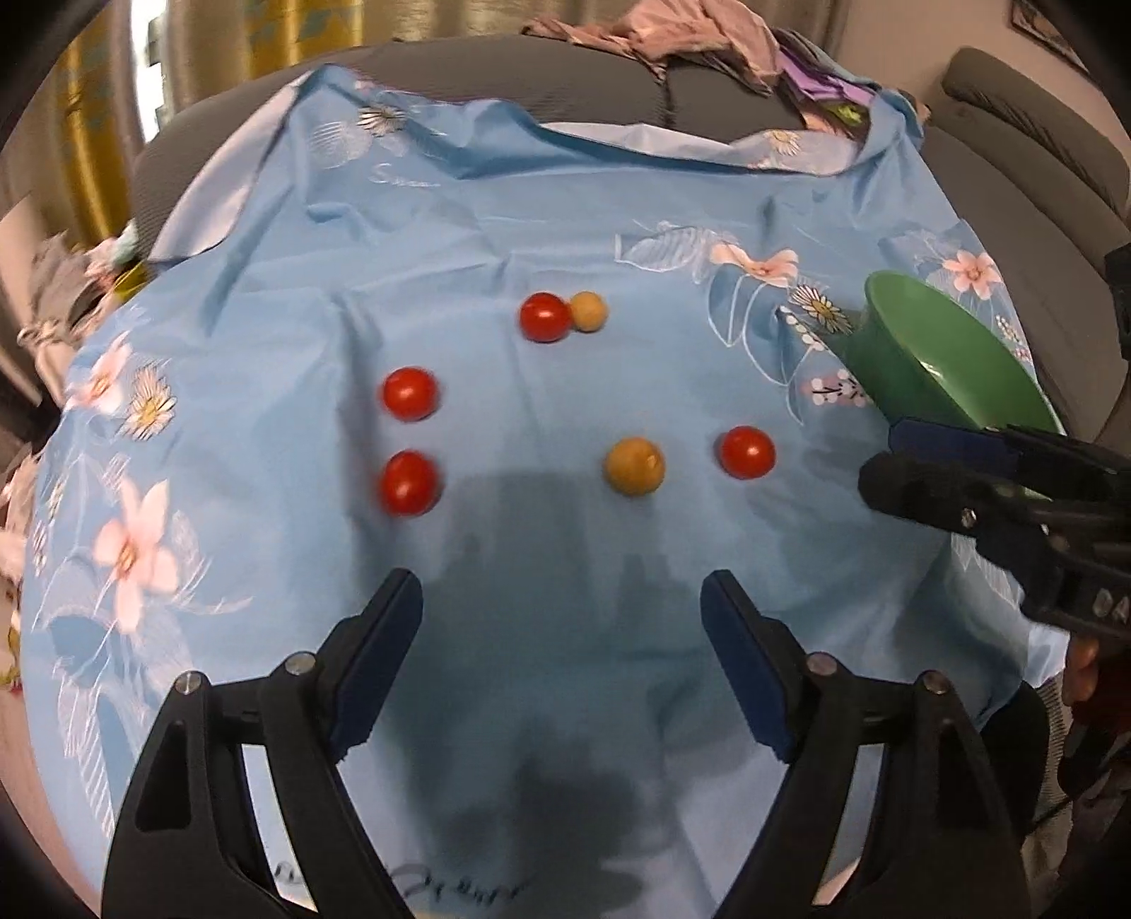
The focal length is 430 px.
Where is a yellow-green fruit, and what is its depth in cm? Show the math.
Pixel: (634, 467)
Edge pixels: (605, 476), (663, 457)
Apparent size = √((663 − 605)² + (476 − 457)²) = 61 px
Physical size ≈ 2.7 cm
Depth = focal length × physical size / apparent size = 430 × 2.7 / 61 = 19.0 cm
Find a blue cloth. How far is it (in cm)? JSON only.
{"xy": [563, 754], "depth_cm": 13.0}
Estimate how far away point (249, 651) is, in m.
0.135
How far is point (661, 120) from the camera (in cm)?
47.0
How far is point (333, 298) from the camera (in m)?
0.219
